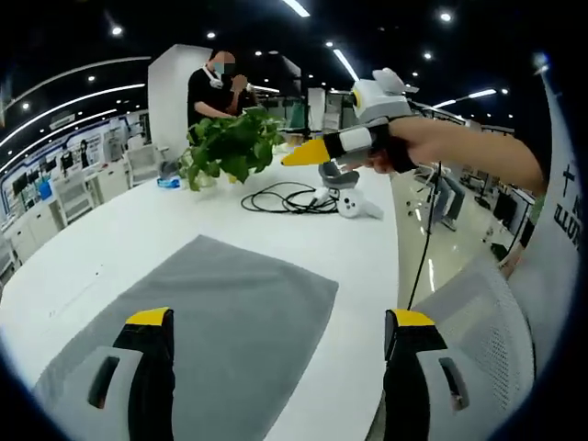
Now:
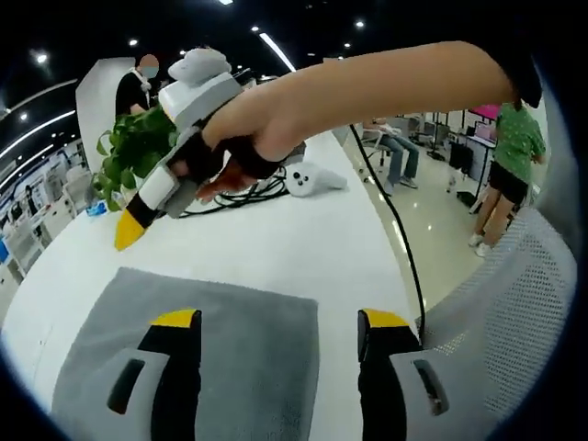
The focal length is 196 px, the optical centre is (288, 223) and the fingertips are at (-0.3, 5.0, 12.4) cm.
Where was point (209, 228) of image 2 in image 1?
[273, 223]
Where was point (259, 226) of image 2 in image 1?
[312, 231]
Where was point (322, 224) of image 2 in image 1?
[357, 241]
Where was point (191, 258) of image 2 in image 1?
[259, 241]
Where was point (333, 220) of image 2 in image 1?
[365, 239]
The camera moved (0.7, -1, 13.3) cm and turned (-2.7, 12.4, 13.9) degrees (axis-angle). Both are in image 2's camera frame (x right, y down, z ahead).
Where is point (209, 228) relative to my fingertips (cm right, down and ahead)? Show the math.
Match in image 1: (273, 223)
Lens distortion: too large to triangulate
Estimated depth ≈ 34.2 cm
Right of the camera ≈ -14.7 cm
Down from the camera ≈ 0.8 cm
From the fingertips = (right, down, depth) - fingertips = (-14.7, 0.8, 34.2) - (-0.3, 5.0, 12.4) = (-14.4, -4.2, 21.8) cm
Would closing now pinch that exact spot? no
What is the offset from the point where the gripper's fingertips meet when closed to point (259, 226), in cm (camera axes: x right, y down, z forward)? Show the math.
Match in image 1: (312, 231)
Lens distortion: small
Corrected for the turn = (312, 231) rotated by (2.7, -12.4, -13.9) degrees = (270, 221)
Shift in x = 270 - 259 = 11 px
Pixels from centre = 270 - 288 = -18 px
Depth = (focal length * move right - pixels from centre * move ahead) / shift = (196 * 0.7 - (-18) * 13.3) / 11 = (137.2 - (-239.4)) / 11 = 376.6 / 11 = 34.2 cm
Right of the camera = (x - centre x) * depth / focal length = (259 - 288) * 34.2 / 196 = -5.1 cm
Down from the camera = (y - centre y) * depth / focal length = (226 - 223) * 34.2 / 196 = 0.5 cm
From the fingertips = (right, down, depth) - fingertips = (-5.1, 0.5, 34.2) - (-0.3, 5.0, 12.4) = (-4.8, -4.5, 21.8) cm
Would closing now pinch that exact spot? no
